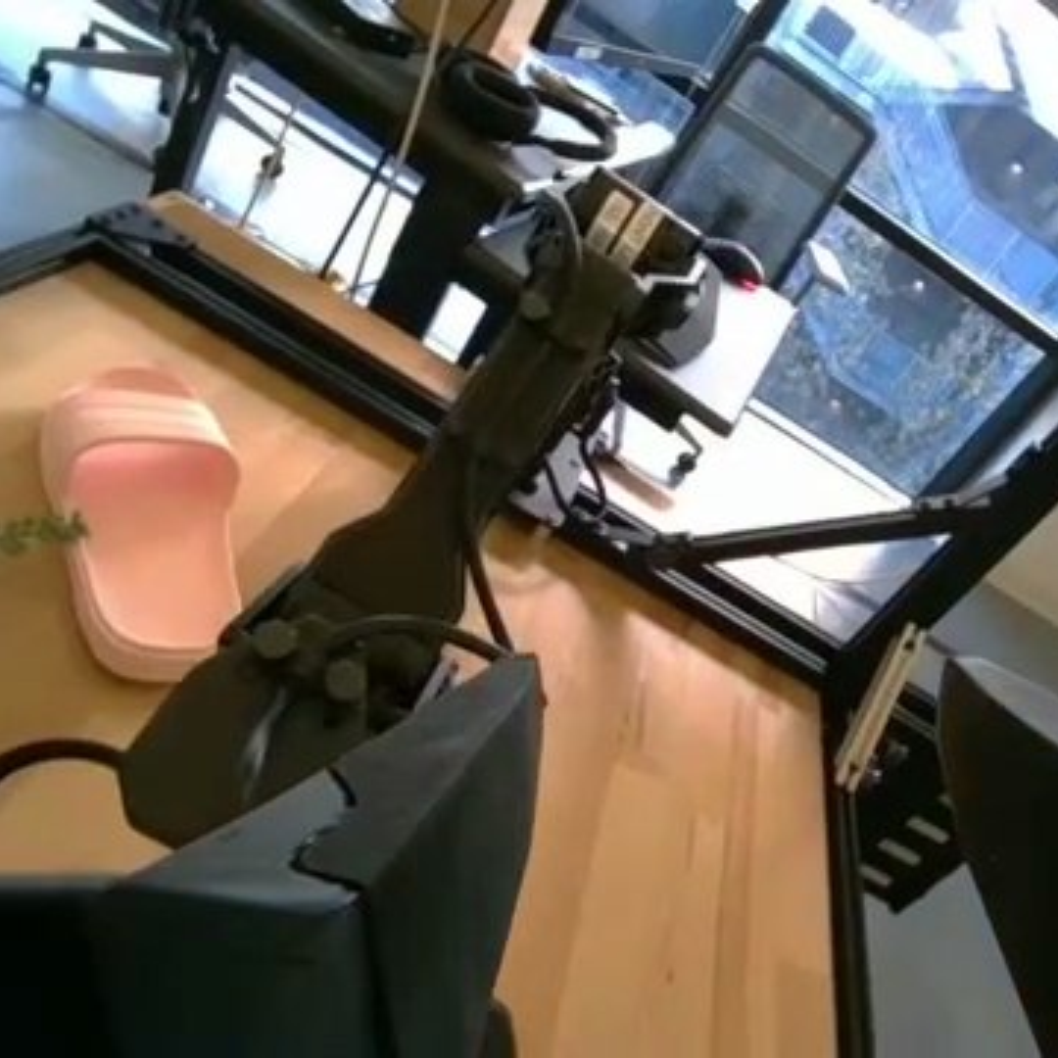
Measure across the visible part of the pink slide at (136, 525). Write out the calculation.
Actual size ~ 8.3 cm
Edge pixels: (82, 539), (231, 503)
Apparent size = sqrt((231 - 82)**2 + (539 - 503)**2) = 153 px
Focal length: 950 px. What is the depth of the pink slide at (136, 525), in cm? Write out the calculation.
Depth = focal length * actual size / apparent size = 950 * 8.3 / 153 = 51.5 cm
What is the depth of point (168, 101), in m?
2.65
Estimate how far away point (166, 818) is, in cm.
28.7
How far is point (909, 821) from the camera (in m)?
0.94
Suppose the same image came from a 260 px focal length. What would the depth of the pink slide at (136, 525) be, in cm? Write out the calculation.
Depth = focal length * actual size / apparent size = 260 * 8.3 / 153 = 14.1 cm
